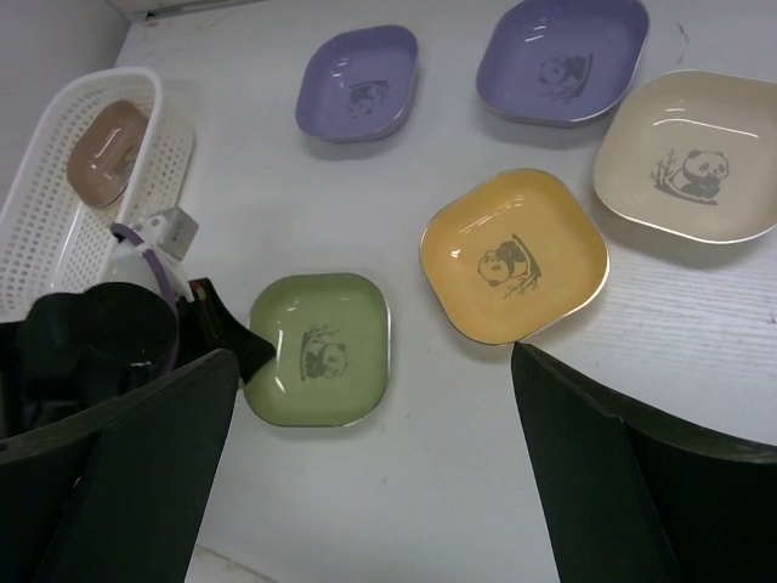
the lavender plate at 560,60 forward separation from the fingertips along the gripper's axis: 0.40 meters.
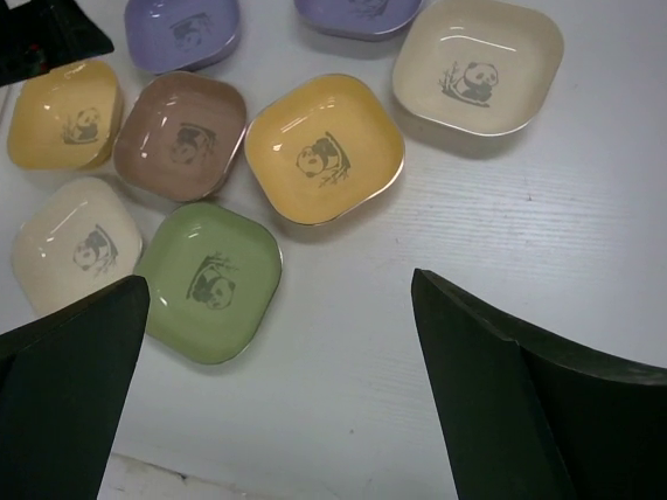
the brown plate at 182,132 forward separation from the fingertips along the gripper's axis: 0.34 meters.
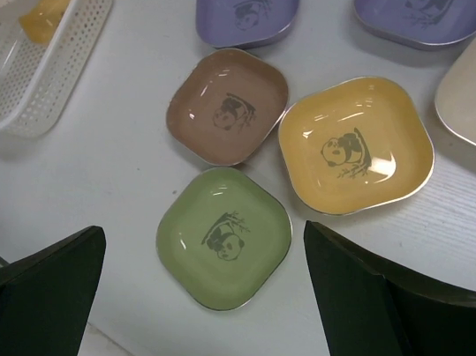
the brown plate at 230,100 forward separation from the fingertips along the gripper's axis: 0.31 meters.
